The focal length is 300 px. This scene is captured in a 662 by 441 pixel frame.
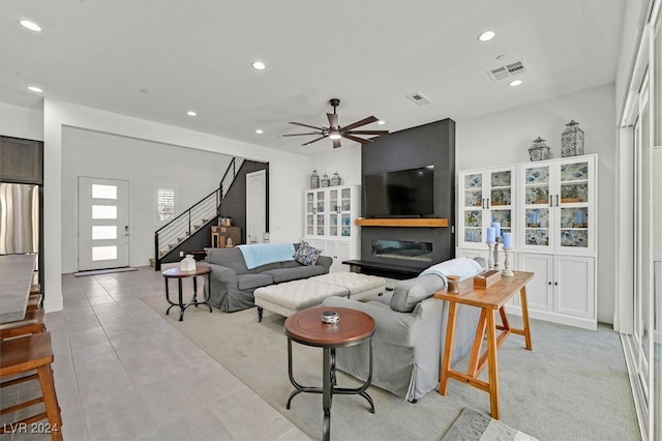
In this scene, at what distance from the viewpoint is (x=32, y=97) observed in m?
4.09

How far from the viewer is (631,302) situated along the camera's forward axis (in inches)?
128

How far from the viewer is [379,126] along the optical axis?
5324mm

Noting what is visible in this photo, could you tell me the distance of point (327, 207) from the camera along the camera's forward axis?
6762mm

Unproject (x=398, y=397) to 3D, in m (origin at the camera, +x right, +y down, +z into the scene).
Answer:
(0.48, 1.26, 2.11)

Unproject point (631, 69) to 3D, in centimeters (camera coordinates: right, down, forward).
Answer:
(236, -118, 233)

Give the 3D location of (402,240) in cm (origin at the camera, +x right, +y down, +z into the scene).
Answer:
(135, 38, 557)

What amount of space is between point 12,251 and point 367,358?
4.99 meters

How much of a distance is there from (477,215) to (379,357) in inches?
122

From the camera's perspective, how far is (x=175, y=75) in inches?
135

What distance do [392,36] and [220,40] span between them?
5.26 ft

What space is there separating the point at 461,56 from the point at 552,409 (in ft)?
10.3

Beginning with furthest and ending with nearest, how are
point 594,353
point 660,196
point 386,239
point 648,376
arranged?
point 386,239 > point 594,353 > point 648,376 > point 660,196

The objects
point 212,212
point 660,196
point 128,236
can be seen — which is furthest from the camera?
point 212,212

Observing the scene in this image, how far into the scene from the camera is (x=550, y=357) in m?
2.75

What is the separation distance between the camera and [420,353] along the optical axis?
207 centimetres

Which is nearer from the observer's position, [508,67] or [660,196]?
[660,196]

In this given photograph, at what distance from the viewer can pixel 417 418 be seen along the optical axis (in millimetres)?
1899

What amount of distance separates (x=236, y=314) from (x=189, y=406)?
78.8 inches

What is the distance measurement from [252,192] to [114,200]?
3765mm

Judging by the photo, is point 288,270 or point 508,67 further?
point 288,270

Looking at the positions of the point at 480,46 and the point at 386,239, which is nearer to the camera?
the point at 480,46

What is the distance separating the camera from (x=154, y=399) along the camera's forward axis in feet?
6.98
